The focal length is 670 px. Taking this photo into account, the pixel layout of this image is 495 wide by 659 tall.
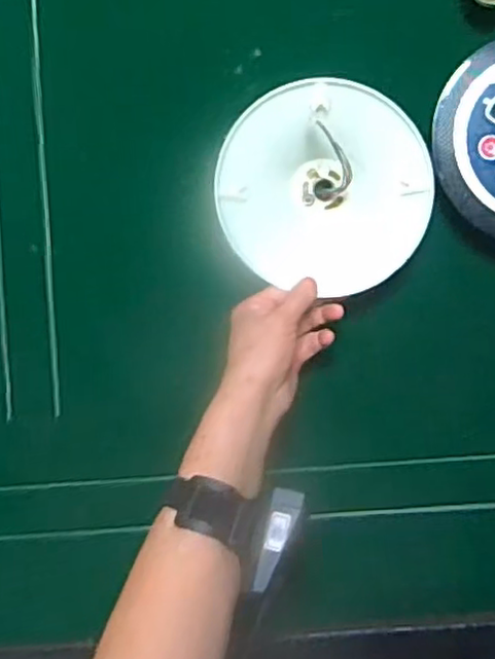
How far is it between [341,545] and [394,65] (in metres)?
0.487

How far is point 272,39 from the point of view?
0.646m

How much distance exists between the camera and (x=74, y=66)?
65.0 centimetres

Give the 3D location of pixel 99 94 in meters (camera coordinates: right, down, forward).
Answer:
(-0.147, -0.238, 0.662)

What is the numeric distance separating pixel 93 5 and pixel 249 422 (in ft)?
1.403

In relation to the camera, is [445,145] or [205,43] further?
[205,43]

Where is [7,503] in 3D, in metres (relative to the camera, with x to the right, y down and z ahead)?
(-0.224, 0.158, 0.705)

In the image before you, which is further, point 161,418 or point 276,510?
point 161,418

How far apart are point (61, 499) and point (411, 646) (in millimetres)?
389

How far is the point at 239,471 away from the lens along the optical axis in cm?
52.7

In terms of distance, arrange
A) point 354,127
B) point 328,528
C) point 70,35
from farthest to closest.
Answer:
point 328,528
point 70,35
point 354,127

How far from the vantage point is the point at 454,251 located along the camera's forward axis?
25.33 inches

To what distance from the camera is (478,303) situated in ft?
2.120

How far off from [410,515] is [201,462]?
0.938 feet

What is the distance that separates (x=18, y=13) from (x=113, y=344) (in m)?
0.338

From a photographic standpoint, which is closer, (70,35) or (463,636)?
(70,35)

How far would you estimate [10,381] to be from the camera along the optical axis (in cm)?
69.3

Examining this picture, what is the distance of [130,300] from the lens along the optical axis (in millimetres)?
710

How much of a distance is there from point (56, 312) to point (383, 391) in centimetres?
33.8

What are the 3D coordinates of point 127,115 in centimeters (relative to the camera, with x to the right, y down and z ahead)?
(-12.0, -22.0, 67.2)

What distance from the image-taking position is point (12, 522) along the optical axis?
709mm

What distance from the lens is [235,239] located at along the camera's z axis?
0.602 meters

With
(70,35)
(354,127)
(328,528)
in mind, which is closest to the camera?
(354,127)
